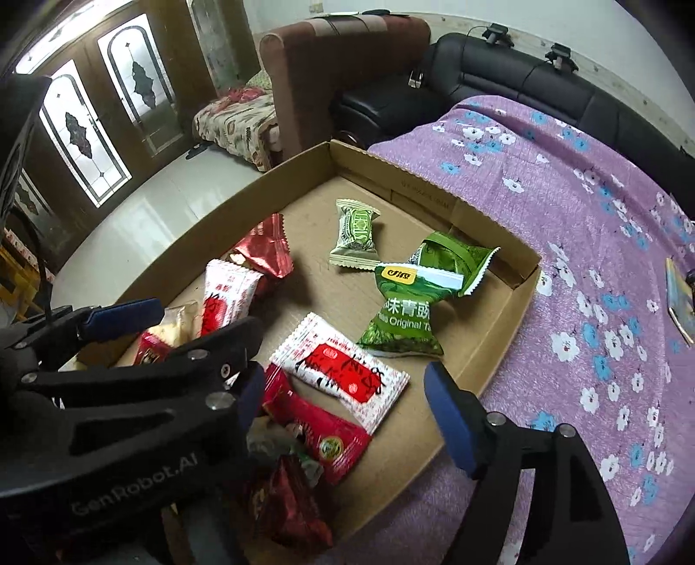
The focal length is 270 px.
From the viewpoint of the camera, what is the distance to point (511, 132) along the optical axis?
0.792 ft

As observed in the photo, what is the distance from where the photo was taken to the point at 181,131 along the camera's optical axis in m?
1.99

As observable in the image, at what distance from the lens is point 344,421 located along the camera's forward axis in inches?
5.02

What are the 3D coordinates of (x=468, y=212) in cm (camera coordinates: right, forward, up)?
(8.5, 16.4, 5.5)

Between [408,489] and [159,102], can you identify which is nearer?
[408,489]

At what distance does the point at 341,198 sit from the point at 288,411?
17.4 cm

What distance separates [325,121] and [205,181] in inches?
46.23

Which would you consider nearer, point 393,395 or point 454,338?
point 393,395

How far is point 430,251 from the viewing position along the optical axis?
0.540 feet

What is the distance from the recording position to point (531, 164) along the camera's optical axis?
226mm

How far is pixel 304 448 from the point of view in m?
0.12

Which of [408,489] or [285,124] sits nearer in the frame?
[408,489]

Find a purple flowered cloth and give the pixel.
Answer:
(565, 183)

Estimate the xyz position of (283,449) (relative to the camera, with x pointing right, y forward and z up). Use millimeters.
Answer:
(-29, 110, -75)

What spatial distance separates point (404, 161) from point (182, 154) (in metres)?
2.87

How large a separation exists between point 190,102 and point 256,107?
4.124ft

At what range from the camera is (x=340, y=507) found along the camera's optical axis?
4.37 inches

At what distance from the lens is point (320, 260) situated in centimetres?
18.9
